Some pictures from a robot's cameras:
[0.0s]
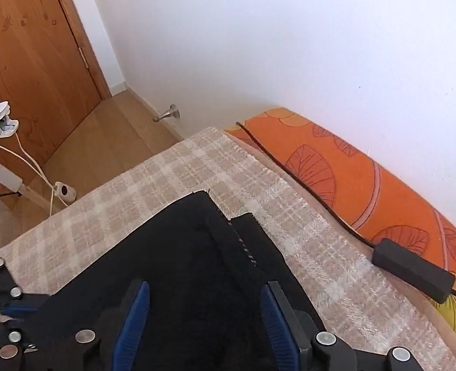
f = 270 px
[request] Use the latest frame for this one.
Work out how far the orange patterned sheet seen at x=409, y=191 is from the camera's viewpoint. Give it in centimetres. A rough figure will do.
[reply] 22 centimeters
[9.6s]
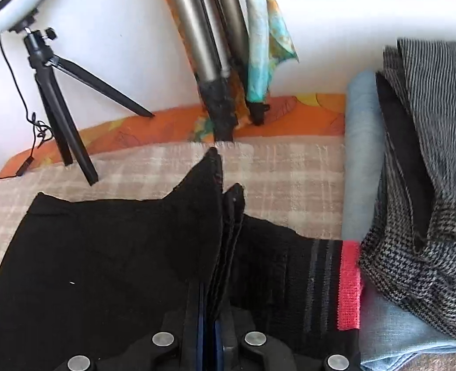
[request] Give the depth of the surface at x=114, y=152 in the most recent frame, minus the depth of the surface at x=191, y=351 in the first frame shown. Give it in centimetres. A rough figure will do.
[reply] 19 centimeters
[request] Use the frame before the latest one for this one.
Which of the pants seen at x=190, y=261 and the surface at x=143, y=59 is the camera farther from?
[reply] the surface at x=143, y=59
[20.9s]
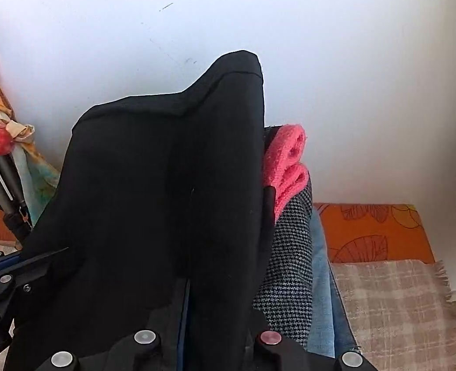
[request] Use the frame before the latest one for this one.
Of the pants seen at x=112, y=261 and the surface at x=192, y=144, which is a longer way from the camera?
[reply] the surface at x=192, y=144
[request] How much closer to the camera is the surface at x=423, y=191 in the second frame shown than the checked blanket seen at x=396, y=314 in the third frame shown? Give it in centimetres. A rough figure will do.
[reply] 10 centimeters
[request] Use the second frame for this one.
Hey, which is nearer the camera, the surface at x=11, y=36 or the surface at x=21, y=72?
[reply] the surface at x=11, y=36
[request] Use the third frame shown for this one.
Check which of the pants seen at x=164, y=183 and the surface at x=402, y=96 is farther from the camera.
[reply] the surface at x=402, y=96
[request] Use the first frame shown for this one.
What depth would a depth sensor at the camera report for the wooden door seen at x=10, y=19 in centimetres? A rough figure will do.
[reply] 68 centimeters
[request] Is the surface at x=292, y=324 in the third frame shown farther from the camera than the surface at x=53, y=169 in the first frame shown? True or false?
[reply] false
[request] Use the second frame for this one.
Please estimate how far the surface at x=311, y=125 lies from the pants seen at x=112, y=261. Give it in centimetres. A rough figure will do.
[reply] 22 centimeters
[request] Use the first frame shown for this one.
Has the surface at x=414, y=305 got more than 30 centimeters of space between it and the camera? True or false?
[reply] false
